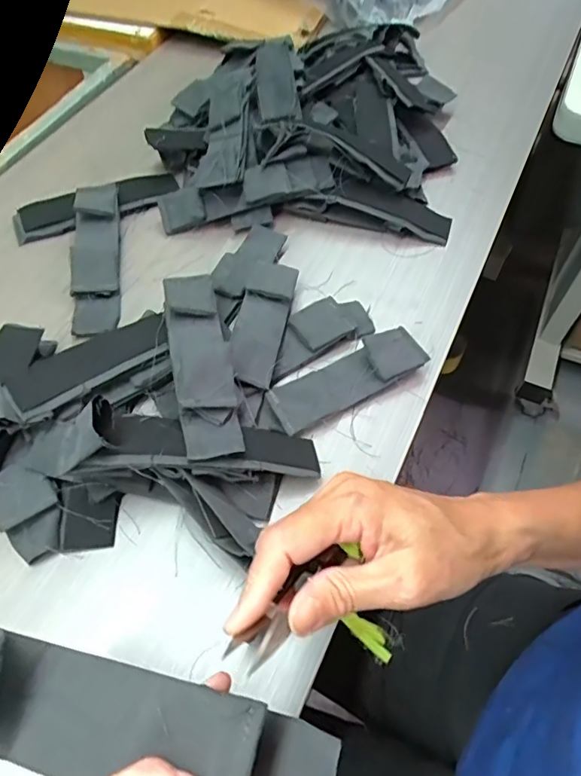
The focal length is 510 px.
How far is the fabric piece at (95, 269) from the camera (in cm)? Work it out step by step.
Opposite edges: (94, 186), (94, 335)
Real size ~ 15.9 cm
Apparent size = 335 - 186 = 149 px
Distance = focal length * real size / apparent size = 510 * 15.9 / 149 = 54.4 cm
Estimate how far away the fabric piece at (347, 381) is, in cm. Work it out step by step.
Opposite edges: (276, 418), (416, 341)
Real size ~ 14.6 cm
Apparent size = sqrt((416 - 276)**2 + (418 - 341)**2) = 160 px
Distance = focal length * real size / apparent size = 510 * 14.6 / 160 = 46.5 cm
